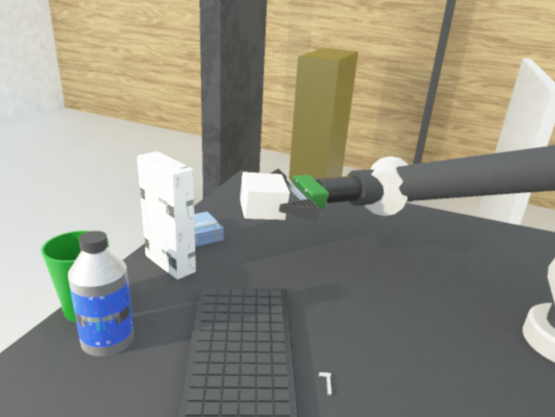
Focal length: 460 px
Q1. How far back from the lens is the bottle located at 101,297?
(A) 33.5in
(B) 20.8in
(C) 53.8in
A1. (B)

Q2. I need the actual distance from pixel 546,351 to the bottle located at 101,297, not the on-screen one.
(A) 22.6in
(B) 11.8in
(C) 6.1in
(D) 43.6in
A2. (A)

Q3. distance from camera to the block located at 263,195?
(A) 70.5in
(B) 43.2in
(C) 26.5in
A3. (C)

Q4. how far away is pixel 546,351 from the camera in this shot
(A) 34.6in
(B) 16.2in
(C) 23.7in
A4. (C)

